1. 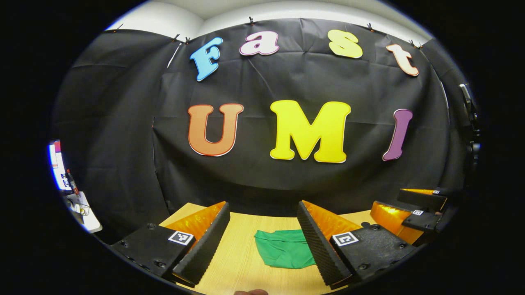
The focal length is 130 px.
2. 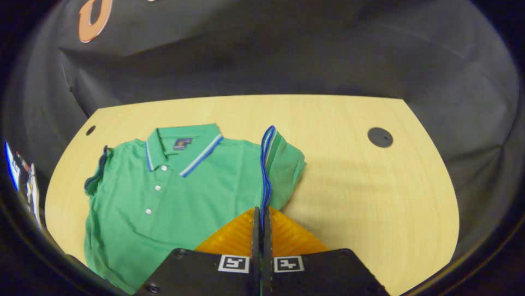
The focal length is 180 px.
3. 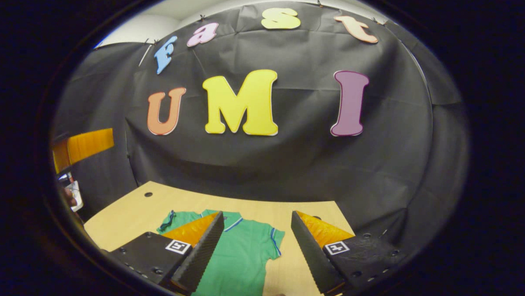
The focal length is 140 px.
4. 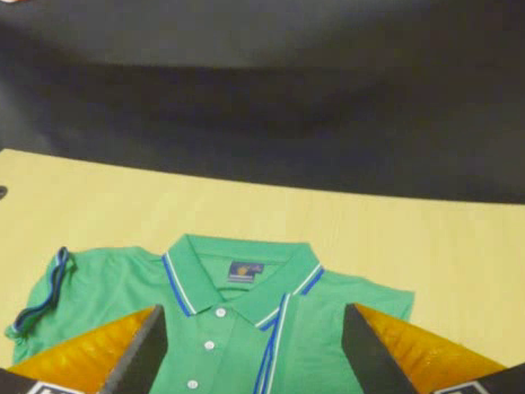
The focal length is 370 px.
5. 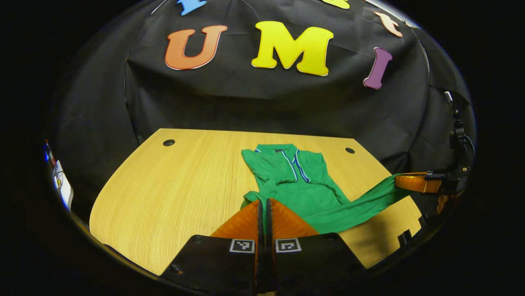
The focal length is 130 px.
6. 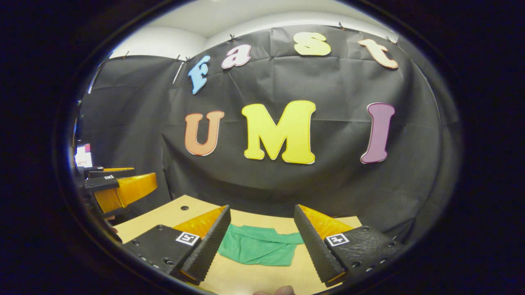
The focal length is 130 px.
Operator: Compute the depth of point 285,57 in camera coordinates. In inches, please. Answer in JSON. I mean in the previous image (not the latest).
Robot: {"estimate_in": 16}
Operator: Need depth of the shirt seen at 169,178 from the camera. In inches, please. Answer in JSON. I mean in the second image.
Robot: {"estimate_in": 10}
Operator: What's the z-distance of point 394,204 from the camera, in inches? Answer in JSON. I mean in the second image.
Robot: {"estimate_in": 8}
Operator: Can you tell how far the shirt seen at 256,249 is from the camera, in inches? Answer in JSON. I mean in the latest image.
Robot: {"estimate_in": 15}
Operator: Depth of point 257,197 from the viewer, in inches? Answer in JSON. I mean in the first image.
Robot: {"estimate_in": 23}
